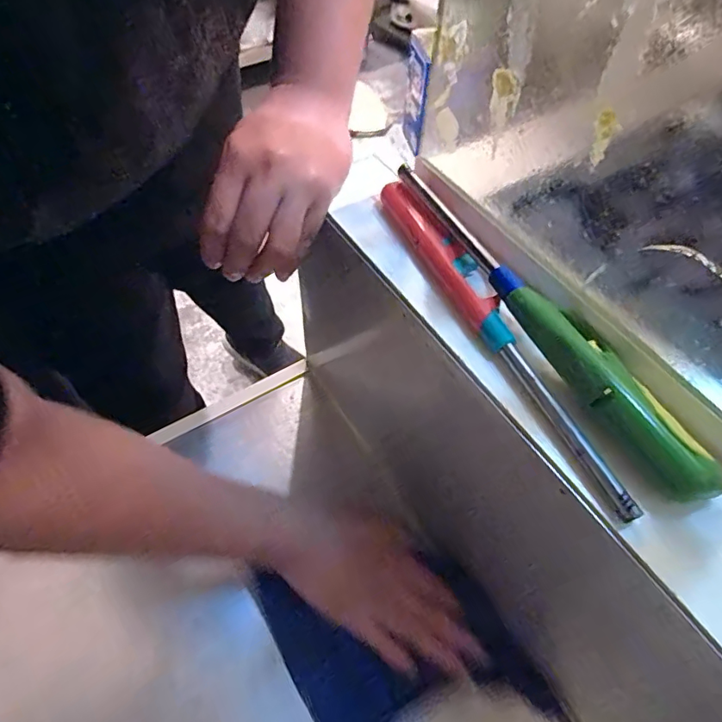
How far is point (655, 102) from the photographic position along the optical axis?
0.219m

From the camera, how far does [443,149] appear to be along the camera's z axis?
350 mm

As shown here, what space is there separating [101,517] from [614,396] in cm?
34.2

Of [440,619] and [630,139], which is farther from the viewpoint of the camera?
[440,619]

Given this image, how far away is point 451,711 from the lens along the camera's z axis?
1.319 ft

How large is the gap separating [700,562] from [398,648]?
28.0cm

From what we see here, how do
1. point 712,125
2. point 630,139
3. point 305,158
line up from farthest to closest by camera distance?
1. point 305,158
2. point 630,139
3. point 712,125

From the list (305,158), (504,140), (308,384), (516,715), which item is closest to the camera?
(504,140)

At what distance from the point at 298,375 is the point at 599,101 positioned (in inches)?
16.65

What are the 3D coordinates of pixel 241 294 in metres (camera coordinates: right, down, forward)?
(-0.247, -0.135, 1.023)

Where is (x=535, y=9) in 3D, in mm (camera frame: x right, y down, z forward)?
(86, -173, 249)

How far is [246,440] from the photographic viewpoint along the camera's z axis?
0.555m

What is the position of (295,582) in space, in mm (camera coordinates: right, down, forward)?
(-59, 202, 443)

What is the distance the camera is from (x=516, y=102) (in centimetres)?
28.1

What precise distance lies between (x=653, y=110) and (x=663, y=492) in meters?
0.177

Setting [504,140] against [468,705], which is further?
[468,705]

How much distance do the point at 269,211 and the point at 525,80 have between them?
0.170 m

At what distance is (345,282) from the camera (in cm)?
52.7

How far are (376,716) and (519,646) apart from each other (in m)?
0.133

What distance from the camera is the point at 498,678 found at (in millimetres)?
410

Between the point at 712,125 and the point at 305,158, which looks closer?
the point at 712,125

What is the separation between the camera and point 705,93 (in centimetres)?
20.3

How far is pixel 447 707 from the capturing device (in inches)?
15.87
